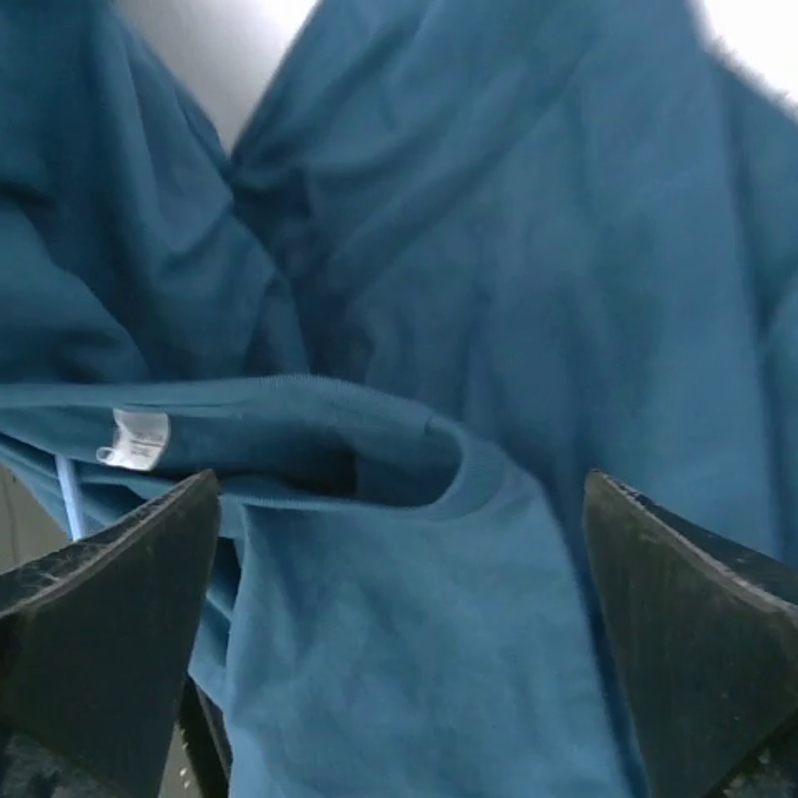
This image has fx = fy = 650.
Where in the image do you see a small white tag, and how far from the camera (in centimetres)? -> [130, 436], 17 cm
